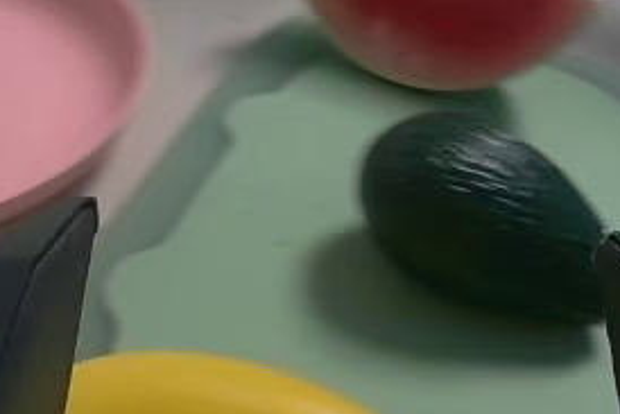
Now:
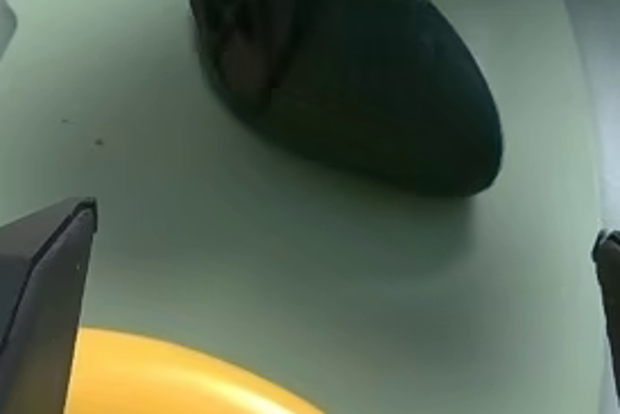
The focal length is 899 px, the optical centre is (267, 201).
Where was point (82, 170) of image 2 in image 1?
[263, 259]
